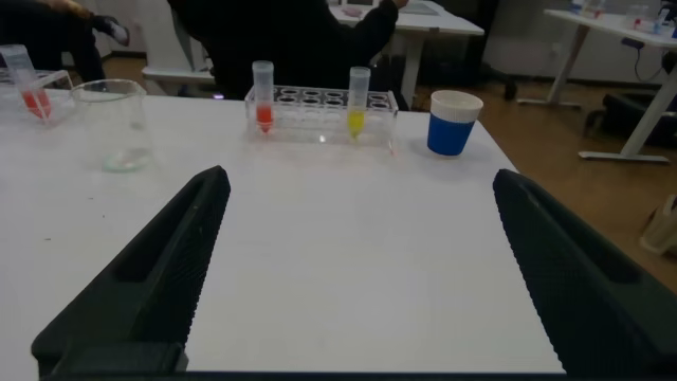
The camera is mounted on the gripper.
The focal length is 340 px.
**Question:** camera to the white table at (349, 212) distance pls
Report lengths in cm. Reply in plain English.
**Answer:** From the lens, the white table at (349, 212) is about 44 centimetres away.

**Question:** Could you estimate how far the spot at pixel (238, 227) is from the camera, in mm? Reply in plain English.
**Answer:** The spot at pixel (238, 227) has a depth from the camera of 401 millimetres.

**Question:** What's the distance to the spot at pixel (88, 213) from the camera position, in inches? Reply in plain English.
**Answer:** The depth of the spot at pixel (88, 213) is 16 inches.

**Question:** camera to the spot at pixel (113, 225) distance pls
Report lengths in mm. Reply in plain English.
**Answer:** The camera sees the spot at pixel (113, 225) at a depth of 390 millimetres.

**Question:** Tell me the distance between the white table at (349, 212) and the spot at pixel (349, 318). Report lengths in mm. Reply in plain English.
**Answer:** The direct distance between the white table at (349, 212) and the spot at pixel (349, 318) works out to 152 millimetres.

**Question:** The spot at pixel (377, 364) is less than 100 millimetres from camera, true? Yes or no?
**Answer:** No.

